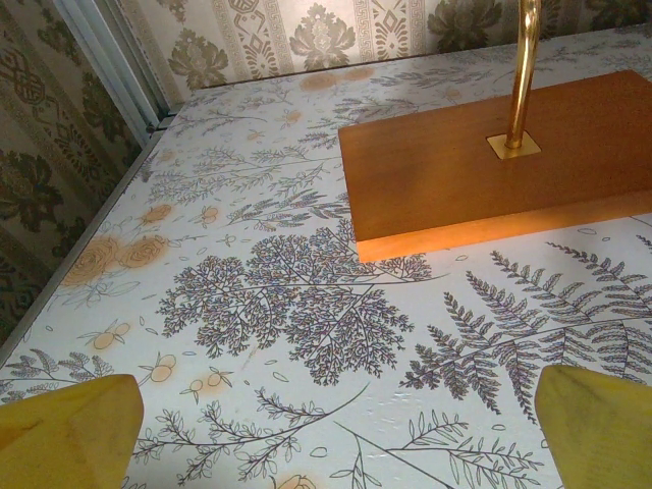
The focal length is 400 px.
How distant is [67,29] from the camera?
0.382 m

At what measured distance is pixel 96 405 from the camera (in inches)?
3.10

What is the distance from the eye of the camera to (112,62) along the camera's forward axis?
412mm

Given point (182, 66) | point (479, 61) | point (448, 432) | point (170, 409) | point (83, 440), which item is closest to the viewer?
point (83, 440)

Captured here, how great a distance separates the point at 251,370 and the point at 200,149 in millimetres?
229

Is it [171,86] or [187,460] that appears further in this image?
[171,86]

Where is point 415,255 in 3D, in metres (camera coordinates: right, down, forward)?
(0.048, 0.006, 0.222)

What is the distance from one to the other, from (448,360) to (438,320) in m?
0.021

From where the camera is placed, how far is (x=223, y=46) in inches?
16.77

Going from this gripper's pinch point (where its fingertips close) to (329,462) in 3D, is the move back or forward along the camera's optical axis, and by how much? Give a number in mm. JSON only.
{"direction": "forward", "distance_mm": 63}

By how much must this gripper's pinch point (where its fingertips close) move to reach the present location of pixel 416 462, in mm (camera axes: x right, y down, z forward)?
(31, 49, 58)

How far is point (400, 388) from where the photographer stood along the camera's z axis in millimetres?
172

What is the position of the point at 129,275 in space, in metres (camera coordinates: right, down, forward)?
(-0.129, 0.020, 0.255)

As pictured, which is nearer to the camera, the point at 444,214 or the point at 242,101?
the point at 444,214

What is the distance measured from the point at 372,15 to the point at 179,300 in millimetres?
331

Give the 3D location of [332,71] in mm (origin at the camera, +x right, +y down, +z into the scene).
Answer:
(3, -181, 412)

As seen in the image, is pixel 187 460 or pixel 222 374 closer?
pixel 187 460

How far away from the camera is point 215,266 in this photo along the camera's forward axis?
246 millimetres

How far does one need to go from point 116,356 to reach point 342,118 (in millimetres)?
247

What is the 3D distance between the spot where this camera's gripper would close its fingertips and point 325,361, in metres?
0.096

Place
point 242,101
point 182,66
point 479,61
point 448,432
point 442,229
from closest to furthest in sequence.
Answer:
point 448,432 → point 442,229 → point 479,61 → point 242,101 → point 182,66

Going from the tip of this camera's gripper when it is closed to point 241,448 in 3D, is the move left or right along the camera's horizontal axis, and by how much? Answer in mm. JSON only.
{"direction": "left", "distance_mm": 39}

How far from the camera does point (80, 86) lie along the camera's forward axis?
0.393 m

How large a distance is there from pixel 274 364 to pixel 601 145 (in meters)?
0.223

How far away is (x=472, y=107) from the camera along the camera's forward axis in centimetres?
28.2

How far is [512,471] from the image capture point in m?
0.143

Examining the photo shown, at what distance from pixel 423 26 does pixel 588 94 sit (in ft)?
0.622
